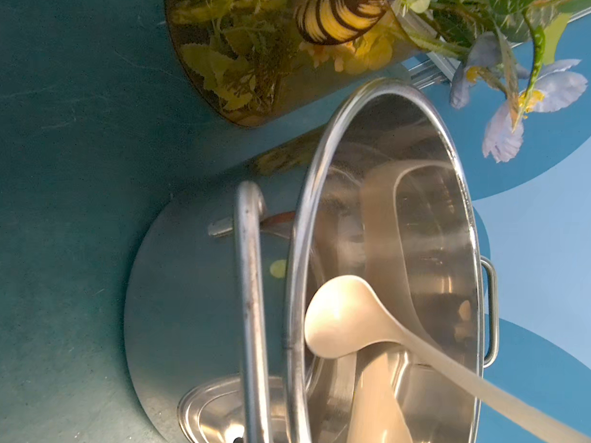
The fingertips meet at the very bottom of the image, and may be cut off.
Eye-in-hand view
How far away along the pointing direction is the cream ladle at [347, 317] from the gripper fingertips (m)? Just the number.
0.179
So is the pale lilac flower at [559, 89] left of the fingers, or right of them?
right
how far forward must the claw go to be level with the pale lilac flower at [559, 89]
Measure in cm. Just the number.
17.2
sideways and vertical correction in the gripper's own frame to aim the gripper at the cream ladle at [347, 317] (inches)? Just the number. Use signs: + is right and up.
2.9, -3.6
